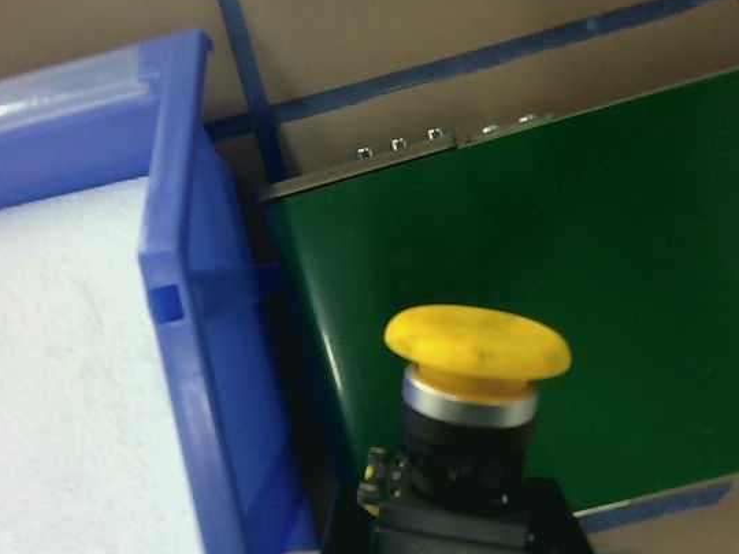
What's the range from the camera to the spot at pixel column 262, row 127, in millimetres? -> Its depth is about 311 millimetres.
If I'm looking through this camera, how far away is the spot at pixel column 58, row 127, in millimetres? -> The depth is 252 millimetres.
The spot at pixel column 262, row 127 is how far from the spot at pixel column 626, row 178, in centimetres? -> It's about 17.0 centimetres.
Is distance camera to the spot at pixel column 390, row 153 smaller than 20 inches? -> yes
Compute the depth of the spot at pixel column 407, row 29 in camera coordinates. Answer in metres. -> 0.306 metres or so.
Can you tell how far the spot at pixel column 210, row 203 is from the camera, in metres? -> Its depth is about 0.250 metres.
